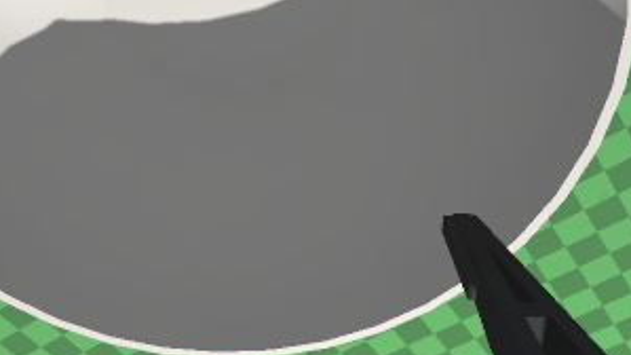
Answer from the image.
- Would you say the spot at (125, 210) lies more than 6 inches from where the camera is? Return JSON.
- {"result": true}
- Please determine how far apart the spot at (102, 275) and the bowl at (212, 7) are. In inches, please. Return JSON.
- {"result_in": 3.6}
- Distance of the bowl at (212, 7) from the lens, in inches? Return JSON.
- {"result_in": 7.7}
- Depth to the spot at (45, 83), please. In inches, please. Return JSON.
- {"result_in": 7.7}
- What is the distance between the camera and the spot at (199, 351), in inches? Return JSON.
- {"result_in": 7.9}
- The spot at (112, 157): more than 16 inches from the lens or not? Return JSON.
- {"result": false}
- How far away from the viewer does the spot at (435, 136) sit, in inches? Return JSON.
- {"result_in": 8.1}
